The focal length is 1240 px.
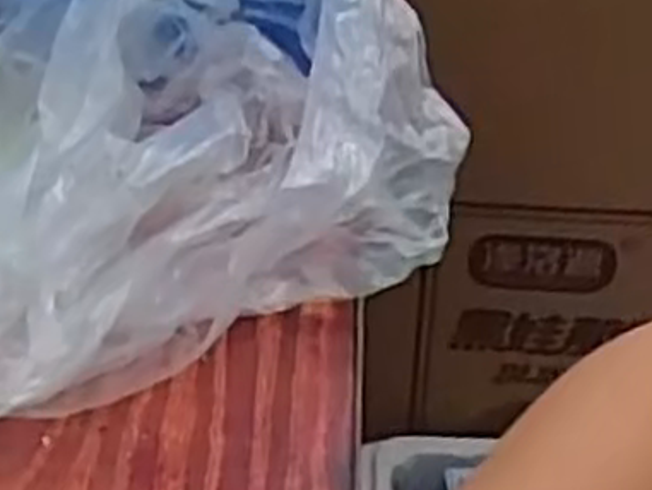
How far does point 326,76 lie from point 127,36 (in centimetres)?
13.8

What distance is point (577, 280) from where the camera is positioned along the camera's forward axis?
0.980 metres

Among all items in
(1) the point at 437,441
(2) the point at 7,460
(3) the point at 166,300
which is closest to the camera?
(2) the point at 7,460

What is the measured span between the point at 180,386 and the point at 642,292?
1.760ft

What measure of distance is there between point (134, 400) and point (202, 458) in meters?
0.043

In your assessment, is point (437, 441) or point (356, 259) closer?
point (356, 259)

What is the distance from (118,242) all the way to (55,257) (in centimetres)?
3.1

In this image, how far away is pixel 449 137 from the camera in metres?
0.619

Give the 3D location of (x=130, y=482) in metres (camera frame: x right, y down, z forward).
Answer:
(-0.080, 0.097, 0.503)

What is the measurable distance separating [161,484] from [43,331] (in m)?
0.082

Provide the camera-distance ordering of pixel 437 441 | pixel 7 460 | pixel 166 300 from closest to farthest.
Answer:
pixel 7 460 → pixel 166 300 → pixel 437 441

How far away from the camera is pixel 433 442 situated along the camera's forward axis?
3.456 ft

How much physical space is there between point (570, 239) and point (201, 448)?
1.654ft

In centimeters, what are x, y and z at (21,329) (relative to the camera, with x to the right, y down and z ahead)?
(-12.8, 3.6, 51.1)

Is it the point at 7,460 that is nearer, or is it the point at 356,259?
the point at 7,460

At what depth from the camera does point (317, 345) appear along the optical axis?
57.8 centimetres

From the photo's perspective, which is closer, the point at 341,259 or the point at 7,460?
the point at 7,460

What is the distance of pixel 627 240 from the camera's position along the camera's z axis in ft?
3.113

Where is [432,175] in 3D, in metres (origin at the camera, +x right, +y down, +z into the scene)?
(0.050, -0.033, 0.599)

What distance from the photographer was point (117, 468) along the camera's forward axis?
0.508 m

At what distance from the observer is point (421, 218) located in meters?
0.606

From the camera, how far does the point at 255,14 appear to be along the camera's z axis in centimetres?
70.2

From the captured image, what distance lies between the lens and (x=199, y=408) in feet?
1.756
